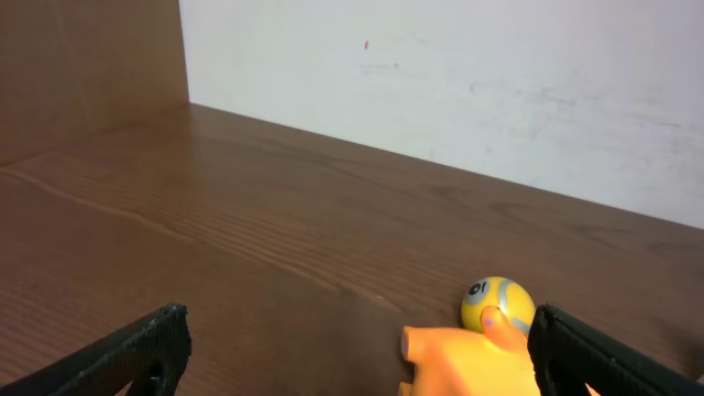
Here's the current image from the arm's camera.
How far apart sideways are the gripper tips and the yellow ball at pixel (495,290), and in what direction (mm)? No need to be exact. 112 right
remaining fingertip advance to the yellow ball at pixel (495,290) (mm)? No need to be exact. 150
